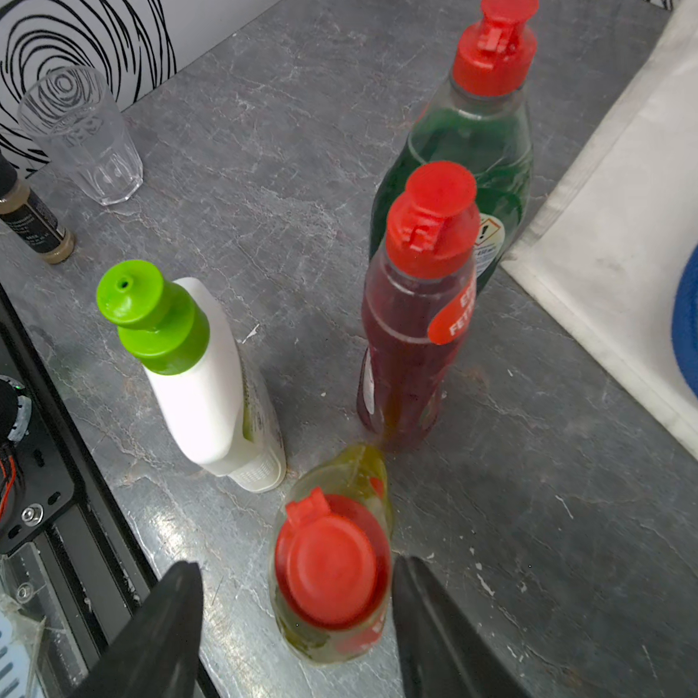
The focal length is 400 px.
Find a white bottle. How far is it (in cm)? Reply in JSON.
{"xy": [172, 320], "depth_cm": 13.8}
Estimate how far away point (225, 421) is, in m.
0.165
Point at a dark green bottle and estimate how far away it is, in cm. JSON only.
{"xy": [470, 128], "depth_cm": 17.8}
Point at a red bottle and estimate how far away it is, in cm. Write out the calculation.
Location: (419, 295)
Edge pixels: (364, 299), (471, 311)
Size in the image = sqrt((471 - 364)^2 + (311 - 299)^2) = 108 px
True size ≈ 4.1 cm
Depth = focal length * true size / size in the image = 400 * 4.1 / 108 = 15.2 cm
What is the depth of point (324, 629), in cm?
8.8
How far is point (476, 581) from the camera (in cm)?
25.8
